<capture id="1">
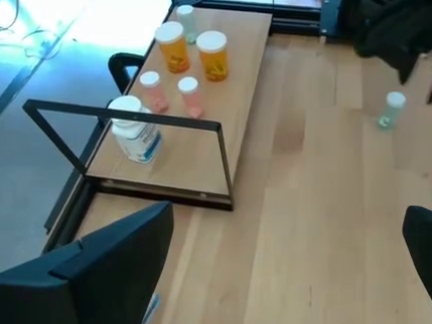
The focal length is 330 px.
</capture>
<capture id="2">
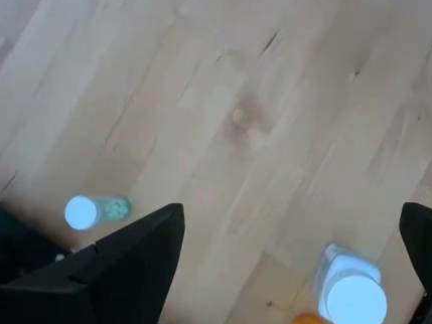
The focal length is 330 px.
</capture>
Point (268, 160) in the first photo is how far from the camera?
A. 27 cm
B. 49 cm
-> B.
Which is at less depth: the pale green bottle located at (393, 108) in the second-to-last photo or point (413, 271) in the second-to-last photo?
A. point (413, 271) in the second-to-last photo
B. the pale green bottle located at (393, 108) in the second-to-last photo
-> A.
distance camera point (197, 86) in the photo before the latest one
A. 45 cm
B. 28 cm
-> A.
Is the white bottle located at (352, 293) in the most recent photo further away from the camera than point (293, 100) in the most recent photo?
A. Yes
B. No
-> B.
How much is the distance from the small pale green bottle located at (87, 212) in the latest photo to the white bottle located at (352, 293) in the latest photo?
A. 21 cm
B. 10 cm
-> A.
